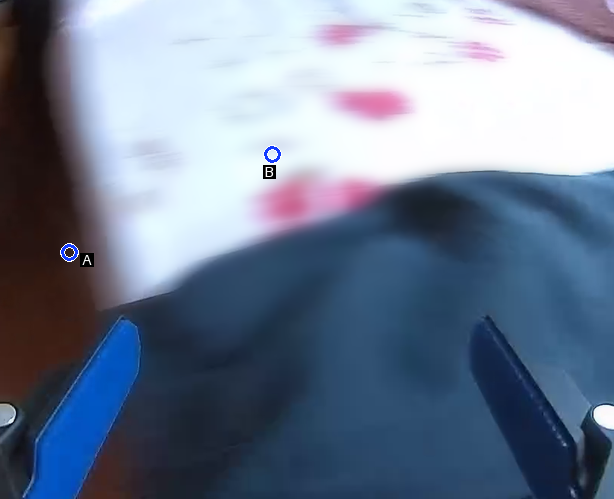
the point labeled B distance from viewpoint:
17.7 inches.
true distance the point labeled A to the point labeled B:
32.5 inches.
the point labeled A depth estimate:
41.4 inches.
